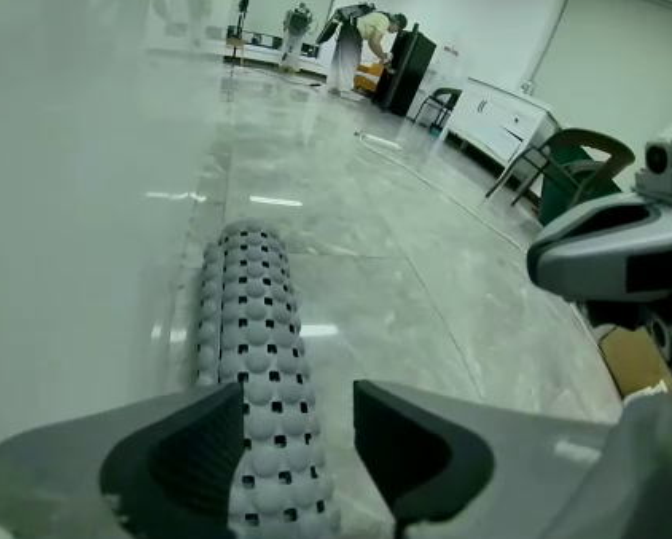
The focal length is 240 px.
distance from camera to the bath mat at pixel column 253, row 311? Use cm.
22.7 cm
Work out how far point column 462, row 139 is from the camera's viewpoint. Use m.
2.571 m
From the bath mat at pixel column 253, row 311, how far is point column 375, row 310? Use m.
0.233 m
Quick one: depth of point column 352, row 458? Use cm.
24.0 cm
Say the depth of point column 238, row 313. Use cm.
22.3 cm
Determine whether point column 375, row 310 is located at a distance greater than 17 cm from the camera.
Yes
